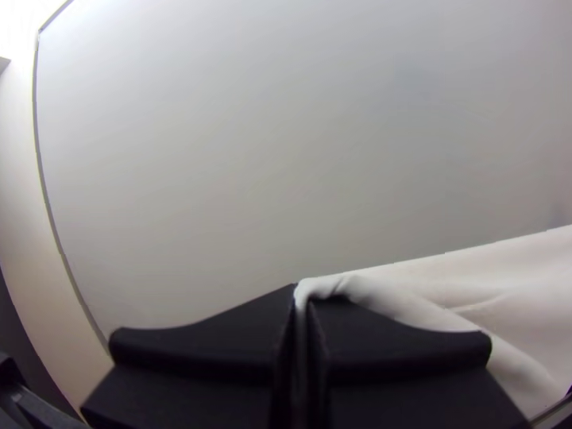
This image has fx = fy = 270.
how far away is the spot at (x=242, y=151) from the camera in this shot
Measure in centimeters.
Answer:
The camera is 46.7 centimeters from the spot at (x=242, y=151).
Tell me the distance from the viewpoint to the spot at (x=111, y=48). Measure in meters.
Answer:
0.474 meters from the camera.
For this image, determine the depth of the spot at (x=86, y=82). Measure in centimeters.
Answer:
Roughly 49.0 centimeters.
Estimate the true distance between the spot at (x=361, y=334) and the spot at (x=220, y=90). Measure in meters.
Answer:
0.499 meters
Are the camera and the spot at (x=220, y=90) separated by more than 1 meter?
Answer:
Nope
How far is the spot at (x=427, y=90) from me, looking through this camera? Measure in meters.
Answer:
It's about 0.418 meters away.
